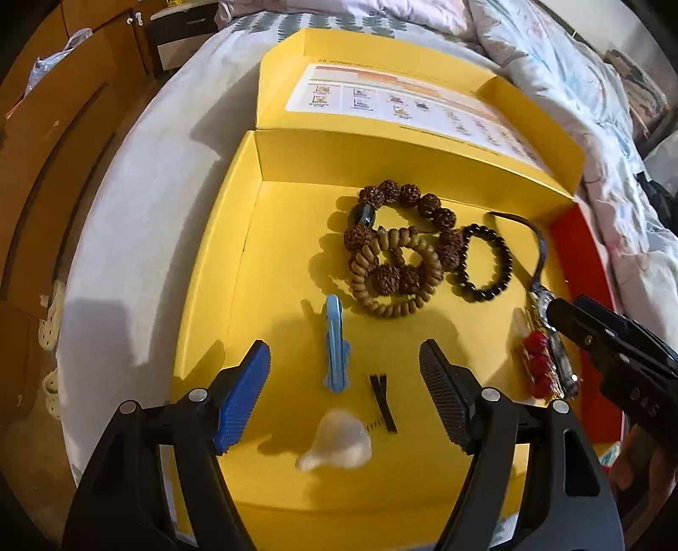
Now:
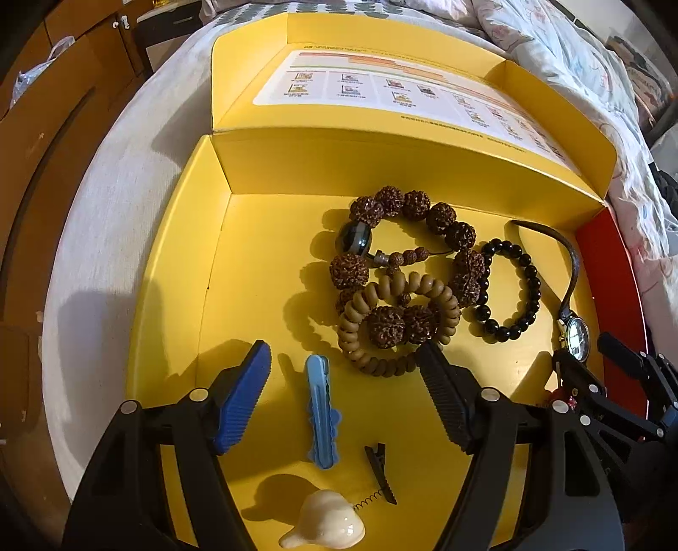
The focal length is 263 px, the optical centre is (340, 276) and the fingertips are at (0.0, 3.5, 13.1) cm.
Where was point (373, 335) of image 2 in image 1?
[376, 284]
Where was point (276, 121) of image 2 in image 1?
[305, 124]
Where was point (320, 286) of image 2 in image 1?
[335, 250]
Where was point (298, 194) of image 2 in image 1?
[317, 183]
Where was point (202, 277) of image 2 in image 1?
[239, 243]
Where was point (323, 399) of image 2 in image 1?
[337, 332]
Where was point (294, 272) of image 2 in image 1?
[314, 240]
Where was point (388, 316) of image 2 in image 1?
[388, 268]
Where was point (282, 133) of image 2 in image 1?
[310, 134]
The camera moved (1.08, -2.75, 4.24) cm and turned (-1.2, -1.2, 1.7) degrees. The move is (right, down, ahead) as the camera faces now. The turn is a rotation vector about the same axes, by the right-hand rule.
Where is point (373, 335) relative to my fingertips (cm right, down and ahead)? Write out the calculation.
In image 1: (376, 284)
Lens distortion: small
Corrected for the turn = (376, 284) rotated by (1.2, 1.2, -1.7) degrees = (382, 277)
Disparity in y = 277 - 335 = -58 px
Pixels from centre = 277 - 276 = 1 px
Depth = (focal length * move down - pixels from centre * move ahead) / disparity = (263 * (-2.75) - 1 * 4.24) / (-58) = (-723.25 - 4.24) / (-58) = -727.49 / (-58) = 12.5 cm
Right of the camera = (x - centre x) * depth / focal length = (373 - 340) * 12.5 / 263 = 1.6 cm
Down from the camera = (y - centre y) * depth / focal length = (335 - 276) * 12.5 / 263 = 2.8 cm
Offset = (right, down, depth) - fingertips = (1.6, 2.8, 12.5) - (0.0, 3.5, 13.1) = (1.6, -0.7, -0.6) cm
Between the fingers? yes
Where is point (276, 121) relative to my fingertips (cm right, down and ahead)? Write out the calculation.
In image 1: (305, 124)
Lens distortion: too large to triangulate
Estimated depth: about 12.2 cm
Right of the camera: about -3.5 cm
Down from the camera: about -8.5 cm
Offset = (right, down, depth) - fingertips = (-3.5, -8.5, 12.2) - (0.0, 3.5, 13.1) = (-3.5, -12.0, -0.9) cm
Between the fingers? no
